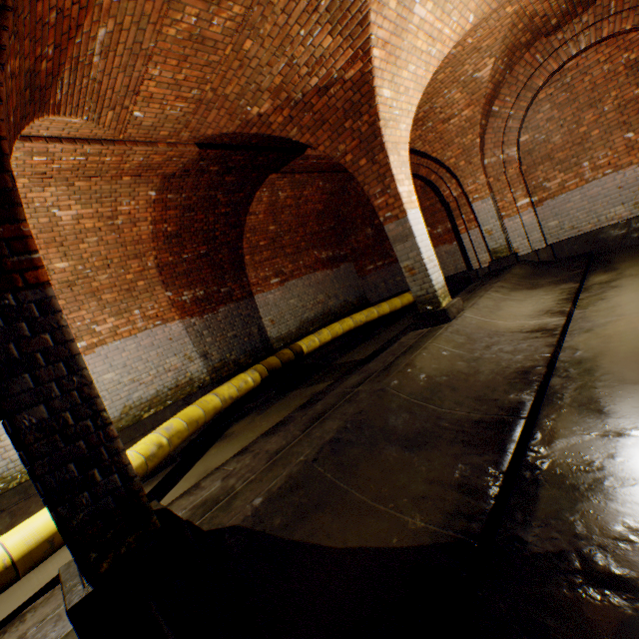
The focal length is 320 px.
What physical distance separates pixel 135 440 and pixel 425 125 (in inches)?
369

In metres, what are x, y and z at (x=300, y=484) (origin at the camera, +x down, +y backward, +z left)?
(1.25, -2.41, 0.15)

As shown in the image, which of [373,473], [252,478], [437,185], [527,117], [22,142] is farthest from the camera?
[437,185]

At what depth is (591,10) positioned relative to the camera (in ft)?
20.2

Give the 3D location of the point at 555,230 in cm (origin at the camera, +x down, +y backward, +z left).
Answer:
(-224, -800, -591)

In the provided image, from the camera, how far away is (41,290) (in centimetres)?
187

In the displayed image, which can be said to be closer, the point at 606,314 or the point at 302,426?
the point at 302,426

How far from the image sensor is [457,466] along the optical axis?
7.65 feet

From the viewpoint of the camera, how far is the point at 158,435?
4.62 metres

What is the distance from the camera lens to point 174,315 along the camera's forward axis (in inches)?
285

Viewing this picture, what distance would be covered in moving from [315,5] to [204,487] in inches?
220

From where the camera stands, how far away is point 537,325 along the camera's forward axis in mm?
4352

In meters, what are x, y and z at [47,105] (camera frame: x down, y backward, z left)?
(-1.98, -2.96, 2.52)

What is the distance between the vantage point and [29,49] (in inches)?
86.9

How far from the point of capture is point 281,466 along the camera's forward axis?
2676 millimetres

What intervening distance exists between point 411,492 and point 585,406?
65.5 inches

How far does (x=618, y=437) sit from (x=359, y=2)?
4815 millimetres

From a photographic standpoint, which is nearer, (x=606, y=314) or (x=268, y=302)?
(x=606, y=314)

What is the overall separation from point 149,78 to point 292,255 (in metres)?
6.23

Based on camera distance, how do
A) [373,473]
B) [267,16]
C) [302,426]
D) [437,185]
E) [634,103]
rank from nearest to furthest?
[373,473] < [302,426] < [267,16] < [634,103] < [437,185]

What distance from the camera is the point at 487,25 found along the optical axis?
556cm

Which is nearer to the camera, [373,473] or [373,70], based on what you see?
[373,473]

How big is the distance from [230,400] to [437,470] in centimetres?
464
